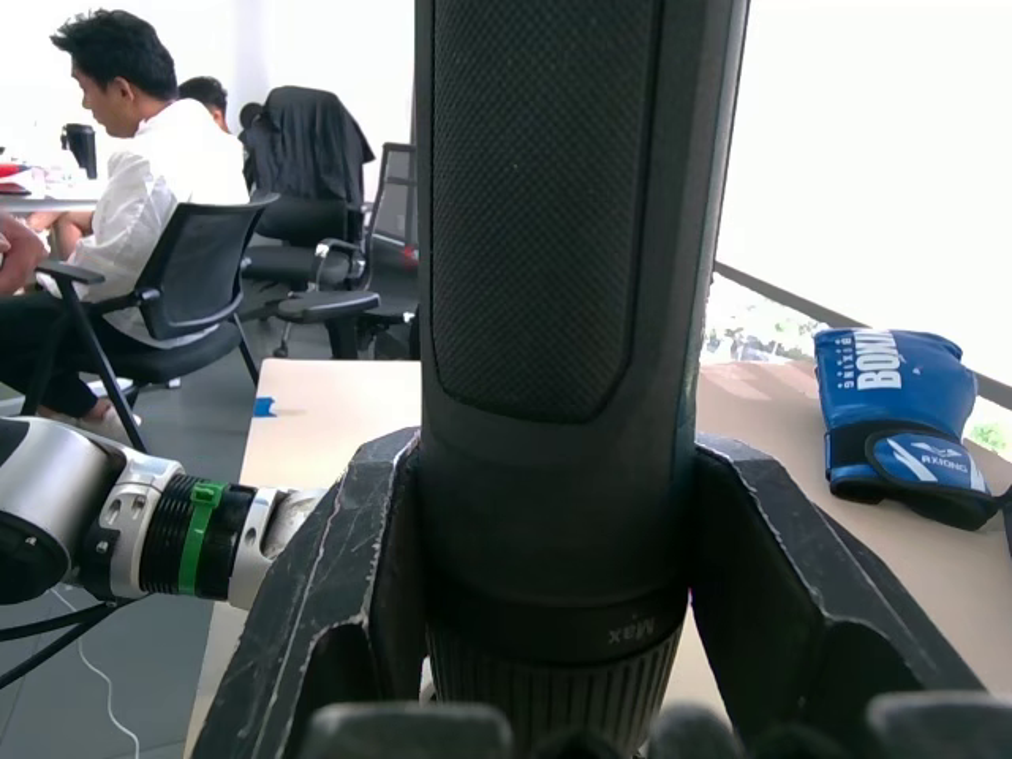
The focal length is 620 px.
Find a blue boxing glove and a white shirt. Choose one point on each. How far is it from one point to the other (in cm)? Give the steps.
Blue boxing glove: pixel (897, 391), depth ≈ 62.6 cm
White shirt: pixel (174, 165), depth ≈ 146.9 cm
Gap across the image ≈ 130.5 cm
Depth gap = 146.9 − 62.6 = 84.3 cm
Distance = √(gap across the image² + depth gap²) = √(130.5² + 84.3²) = 155.4 cm
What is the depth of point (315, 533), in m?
0.068
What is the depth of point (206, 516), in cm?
28.6
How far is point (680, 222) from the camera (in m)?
0.061
